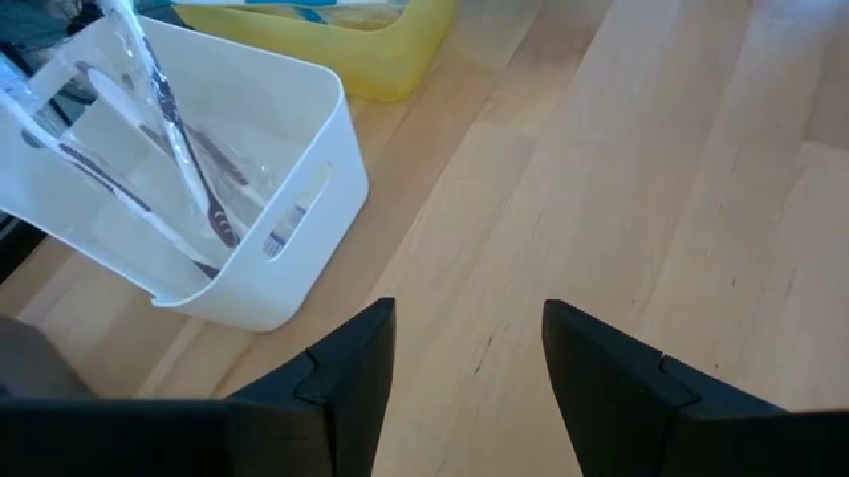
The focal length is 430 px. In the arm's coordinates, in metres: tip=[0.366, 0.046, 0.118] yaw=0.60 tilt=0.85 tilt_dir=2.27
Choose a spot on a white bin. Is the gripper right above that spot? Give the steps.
White bin: pixel (263, 97)
Where the gripper would land: (476, 395)
Gap right in the picture ≈ -0.121 m
Gap up in the picture ≈ 0.168 m
Picture right, in the arm's axes = (cos(yaw), sin(yaw)) = (cos(0.60), sin(0.60)) = (0.825, 0.565)
Picture up, in the arm's axes = (-sin(yaw), cos(yaw)) = (-0.565, 0.825)
Move = gap right · picture right + gap up · picture up = -0.121 · (0.825, 0.565) + 0.168 · (-0.565, 0.825) = (-0.195, 0.070) m
New position = tip + move = (0.366, 0.046) + (-0.195, 0.070) = (0.171, 0.116) m
Length of the move = √((-0.195)² + 0.070²) = 0.207 m
Lined up (within 0.02 m)? 0.207 ≥ 0.02, so no
